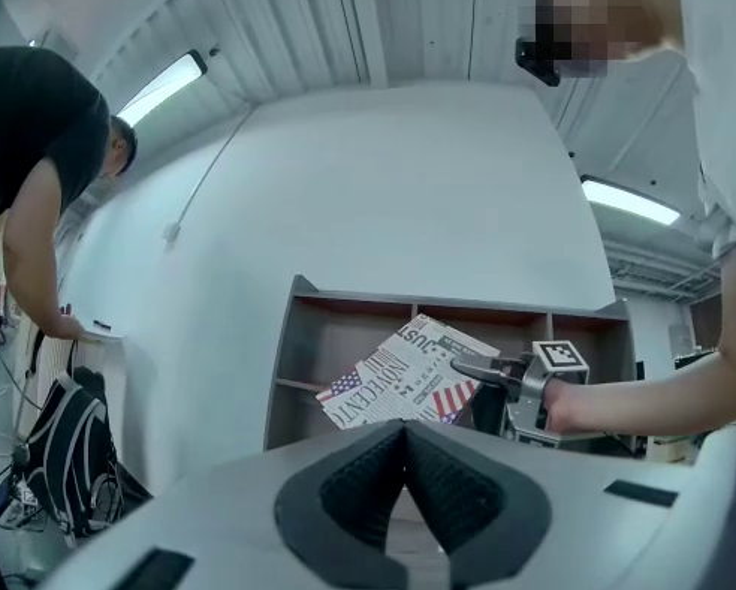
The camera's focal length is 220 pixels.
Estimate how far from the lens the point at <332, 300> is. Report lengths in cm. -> 56.2
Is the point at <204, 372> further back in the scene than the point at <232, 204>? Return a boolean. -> false
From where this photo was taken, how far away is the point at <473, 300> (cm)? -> 60.8
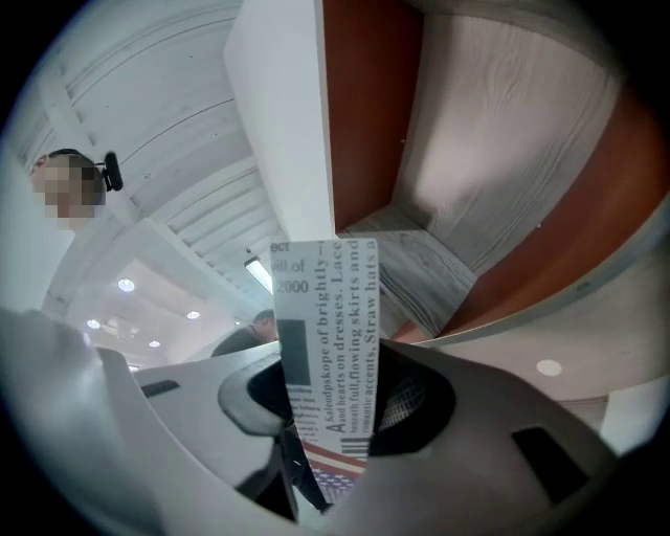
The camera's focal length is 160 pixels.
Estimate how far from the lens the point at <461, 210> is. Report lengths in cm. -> 18.7
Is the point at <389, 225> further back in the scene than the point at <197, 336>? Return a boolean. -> false
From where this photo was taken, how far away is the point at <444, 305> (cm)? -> 19.1
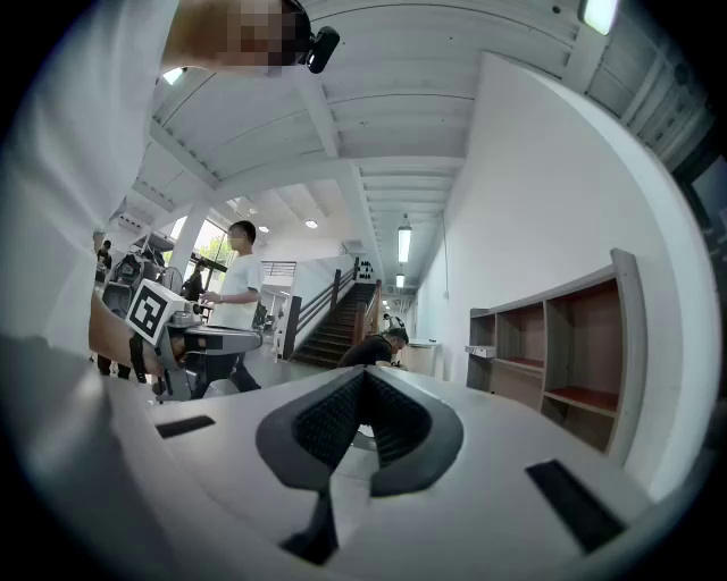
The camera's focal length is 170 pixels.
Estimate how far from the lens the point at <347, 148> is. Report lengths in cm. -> 152.0
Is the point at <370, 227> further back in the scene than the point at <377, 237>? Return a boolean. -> false
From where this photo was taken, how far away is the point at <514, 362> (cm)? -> 53.1
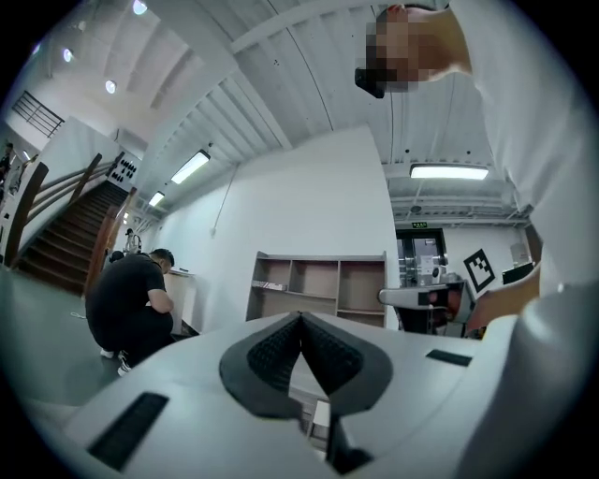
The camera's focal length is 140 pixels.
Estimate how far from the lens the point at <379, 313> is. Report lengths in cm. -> 64.6
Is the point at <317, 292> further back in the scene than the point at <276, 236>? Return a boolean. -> false
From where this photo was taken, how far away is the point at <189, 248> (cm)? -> 201.1
